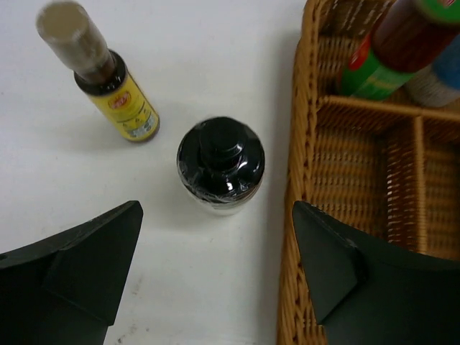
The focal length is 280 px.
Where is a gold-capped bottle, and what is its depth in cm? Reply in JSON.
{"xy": [66, 26], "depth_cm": 14.7}
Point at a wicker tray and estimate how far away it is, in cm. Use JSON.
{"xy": [376, 163], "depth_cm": 28.3}
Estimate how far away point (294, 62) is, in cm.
31.2
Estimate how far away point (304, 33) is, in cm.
25.5
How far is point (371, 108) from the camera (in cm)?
24.1
